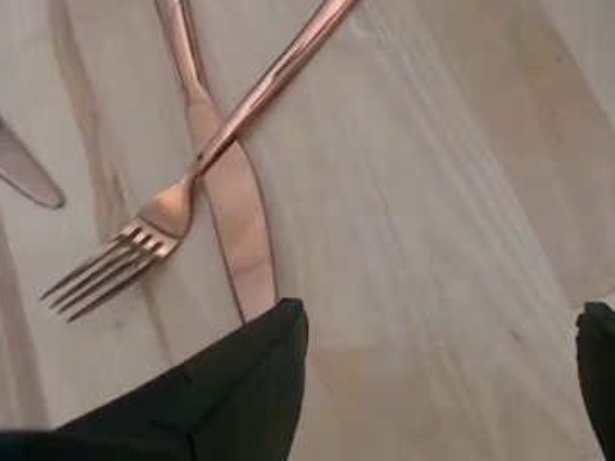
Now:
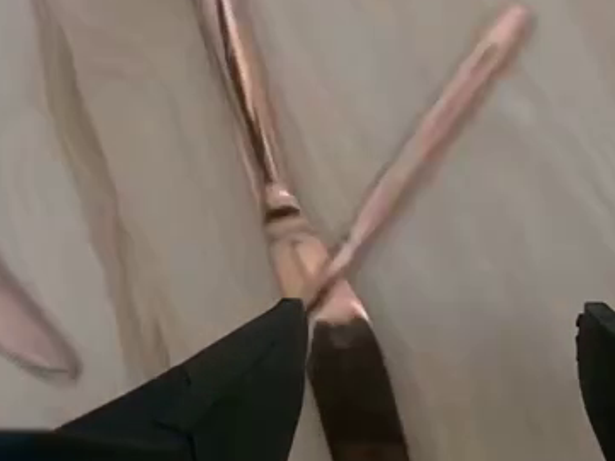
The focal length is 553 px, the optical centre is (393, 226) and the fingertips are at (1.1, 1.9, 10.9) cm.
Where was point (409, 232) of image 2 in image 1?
[283, 116]
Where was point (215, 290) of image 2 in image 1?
[155, 154]
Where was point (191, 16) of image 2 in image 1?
out of view
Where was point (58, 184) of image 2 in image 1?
[57, 91]
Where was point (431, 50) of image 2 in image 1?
out of view
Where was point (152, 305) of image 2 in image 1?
[113, 163]
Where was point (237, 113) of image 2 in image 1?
[171, 41]
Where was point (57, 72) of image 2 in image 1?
[58, 21]
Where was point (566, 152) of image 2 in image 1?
[392, 62]
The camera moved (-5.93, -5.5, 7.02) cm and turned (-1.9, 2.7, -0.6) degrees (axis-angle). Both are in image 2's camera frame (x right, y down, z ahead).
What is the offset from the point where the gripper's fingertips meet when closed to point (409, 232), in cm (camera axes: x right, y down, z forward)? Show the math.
Match in image 1: (283, 116)
Lens distortion: small
Without the rotation = (283, 116) rotated by (1.9, -2.7, 0.6) degrees = (256, 94)
Parallax in x = 256 - 409 = -153 px
Pixels from centre = 256 - 393 = -137 px
Depth = (focal length * move right - pixels from centre * move ahead) / parallax = (553 * (-5.93) - (-137) * 7.02) / (-153) = (-3279.29 - (-961.74)) / (-153) = -2317.55 / (-153) = 15.1 cm
Right of the camera = (x - centre x) * depth / focal length = (409 - 393) * 15.1 / 553 = 0.4 cm
Down from the camera = (y - centre y) * depth / focal length = (232 - 226) * 15.1 / 553 = 0.2 cm
From the fingertips = (right, down, depth) - fingertips = (0.4, 0.2, 15.1) - (1.1, 1.9, 10.9) = (-0.7, -1.7, 4.2) cm
Between the fingers? no
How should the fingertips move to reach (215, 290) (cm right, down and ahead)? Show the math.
Match in image 1: (155, 154)
Lens distortion: small
Without the rotation = (155, 154) rotated by (1.9, -2.7, 0.6) degrees = (123, 131)
Parallax in y = 131 - 290 = -159 px
Pixels from centre = 131 - 226 = -95 px
Depth = (focal length * move down - pixels from centre * move ahead) / parallax = (553 * (-5.5) - (-95) * 7.02) / (-159) = (-3041.5 - (-666.9)) / (-159) = -2374.6 / (-159) = 14.9 cm
Right of the camera = (x - centre x) * depth / focal length = (215 - 393) * 14.9 / 553 = -4.8 cm
Down from the camera = (y - centre y) * depth / focal length = (290 - 226) * 14.9 / 553 = 1.7 cm
From the fingertips = (right, down, depth) - fingertips = (-4.8, 1.7, 14.9) - (1.1, 1.9, 10.9) = (-5.9, -0.2, 4.0) cm
Between the fingers? no
